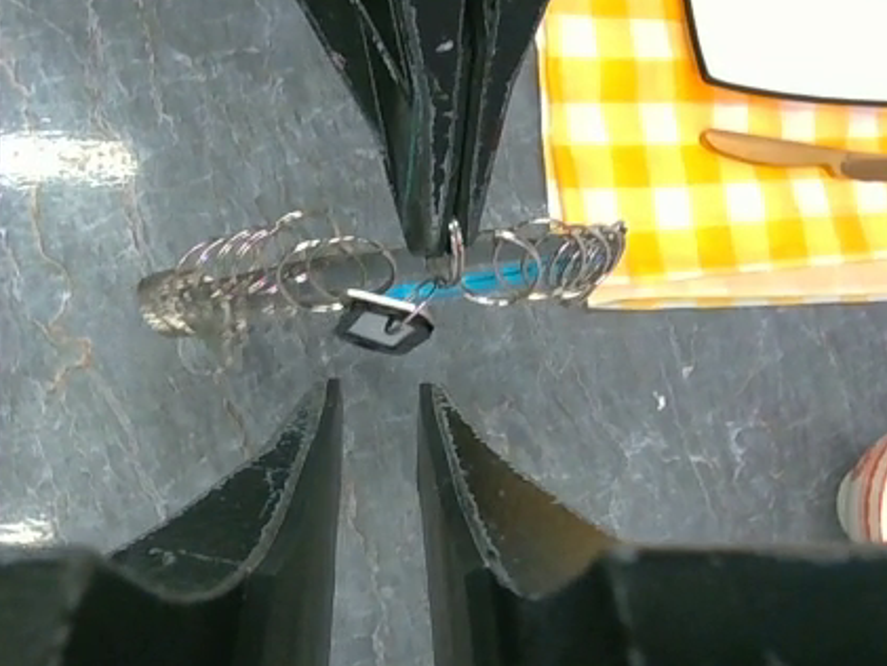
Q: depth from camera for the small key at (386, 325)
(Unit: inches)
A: 7.7
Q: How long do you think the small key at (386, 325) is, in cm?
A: 2.2
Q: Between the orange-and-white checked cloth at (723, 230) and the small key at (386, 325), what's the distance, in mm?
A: 359
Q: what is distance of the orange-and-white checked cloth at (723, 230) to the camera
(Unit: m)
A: 0.491
